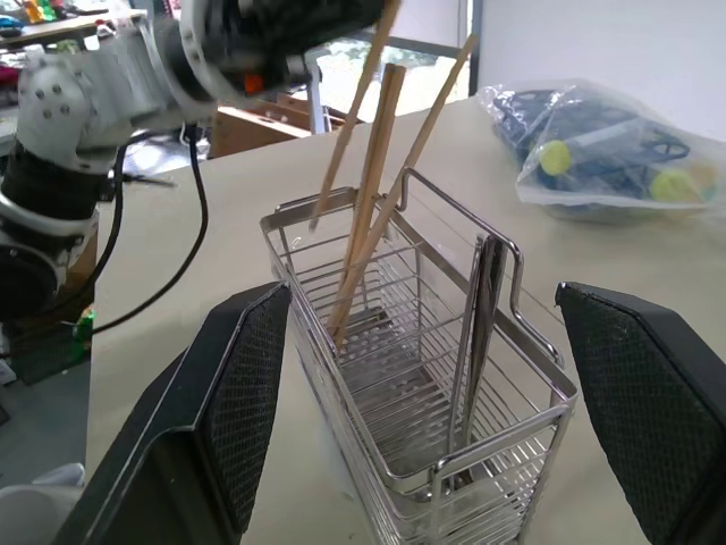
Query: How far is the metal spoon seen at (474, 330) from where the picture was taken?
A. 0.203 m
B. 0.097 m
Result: A
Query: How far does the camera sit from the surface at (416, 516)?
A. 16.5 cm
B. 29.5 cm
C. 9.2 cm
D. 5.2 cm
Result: A
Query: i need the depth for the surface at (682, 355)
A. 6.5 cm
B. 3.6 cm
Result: A
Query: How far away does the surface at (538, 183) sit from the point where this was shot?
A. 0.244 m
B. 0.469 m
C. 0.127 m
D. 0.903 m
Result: B
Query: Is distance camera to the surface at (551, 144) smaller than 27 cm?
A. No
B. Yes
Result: A
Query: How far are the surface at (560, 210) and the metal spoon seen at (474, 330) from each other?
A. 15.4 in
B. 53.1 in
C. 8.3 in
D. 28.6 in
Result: A
